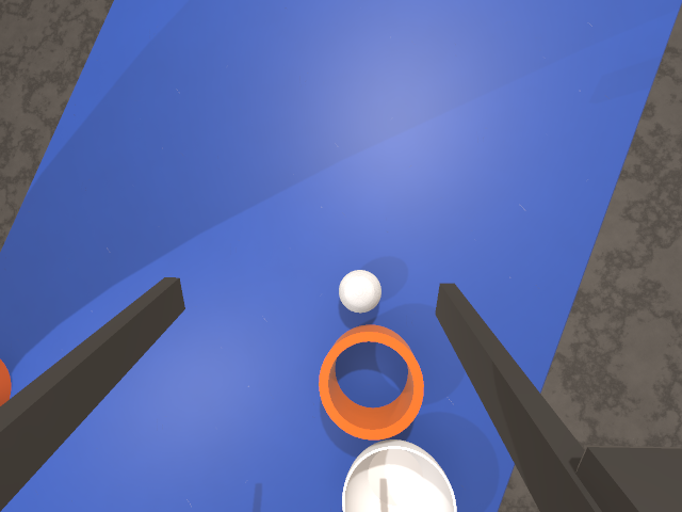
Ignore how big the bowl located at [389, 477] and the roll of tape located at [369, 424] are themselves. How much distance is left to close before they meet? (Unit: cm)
~0.7 cm.
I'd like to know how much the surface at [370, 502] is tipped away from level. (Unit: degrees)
~48°.
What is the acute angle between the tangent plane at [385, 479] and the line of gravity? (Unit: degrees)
~90°.
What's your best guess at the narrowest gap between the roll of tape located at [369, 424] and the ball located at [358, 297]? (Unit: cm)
~1.5 cm.
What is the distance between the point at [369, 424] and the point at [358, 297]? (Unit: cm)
~11.6 cm.
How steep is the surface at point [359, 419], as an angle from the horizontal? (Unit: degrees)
~90°.
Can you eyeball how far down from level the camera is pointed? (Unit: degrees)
~82°.
